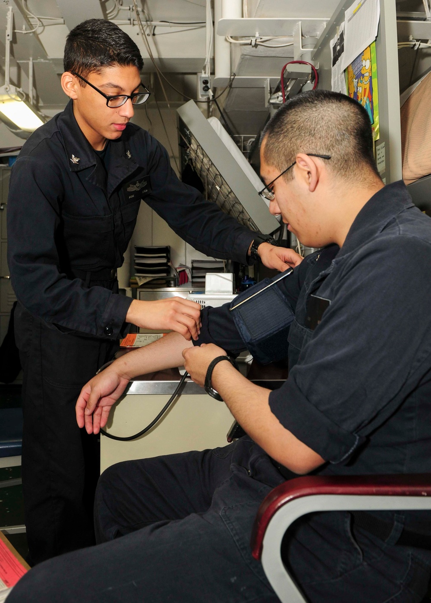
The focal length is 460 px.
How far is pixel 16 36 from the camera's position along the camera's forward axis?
3566 mm

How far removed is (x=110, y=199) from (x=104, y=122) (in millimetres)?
272

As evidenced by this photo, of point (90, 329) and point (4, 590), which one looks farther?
point (90, 329)

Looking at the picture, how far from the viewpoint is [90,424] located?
1398 millimetres

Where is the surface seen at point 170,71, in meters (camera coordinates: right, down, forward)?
(-0.41, -2.13, 4.26)

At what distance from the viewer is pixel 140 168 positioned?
1778 millimetres

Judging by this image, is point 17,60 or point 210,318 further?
point 17,60

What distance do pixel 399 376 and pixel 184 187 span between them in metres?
1.42

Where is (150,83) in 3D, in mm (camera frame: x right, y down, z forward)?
(-622, -2091, 4410)

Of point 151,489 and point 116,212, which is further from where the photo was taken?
point 116,212

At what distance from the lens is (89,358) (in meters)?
1.61

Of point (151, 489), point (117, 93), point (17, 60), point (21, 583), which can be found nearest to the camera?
point (21, 583)

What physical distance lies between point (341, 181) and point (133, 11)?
3476 millimetres

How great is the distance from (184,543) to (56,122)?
139cm

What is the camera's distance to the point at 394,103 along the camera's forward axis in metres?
1.15

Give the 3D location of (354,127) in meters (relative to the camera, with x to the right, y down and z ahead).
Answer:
(0.31, -0.38, 1.01)

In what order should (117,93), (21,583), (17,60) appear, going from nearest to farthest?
(21,583), (117,93), (17,60)

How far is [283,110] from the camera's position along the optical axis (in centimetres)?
111

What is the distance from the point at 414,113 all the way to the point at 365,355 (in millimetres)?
1088

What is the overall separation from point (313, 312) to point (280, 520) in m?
0.46

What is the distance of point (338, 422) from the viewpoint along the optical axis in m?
0.76

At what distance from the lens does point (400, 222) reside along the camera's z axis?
0.88m

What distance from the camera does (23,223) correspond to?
53.6 inches
